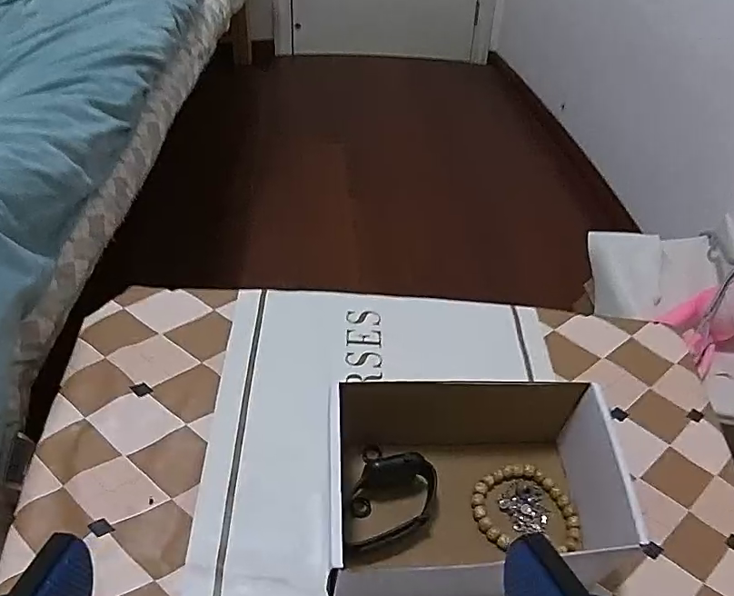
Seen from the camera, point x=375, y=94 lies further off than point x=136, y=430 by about 1603 millimetres.
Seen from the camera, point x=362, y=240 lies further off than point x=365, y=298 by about 808 millimetres.
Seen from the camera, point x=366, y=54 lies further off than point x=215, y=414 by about 1930 millimetres.
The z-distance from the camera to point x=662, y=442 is 407 millimetres.
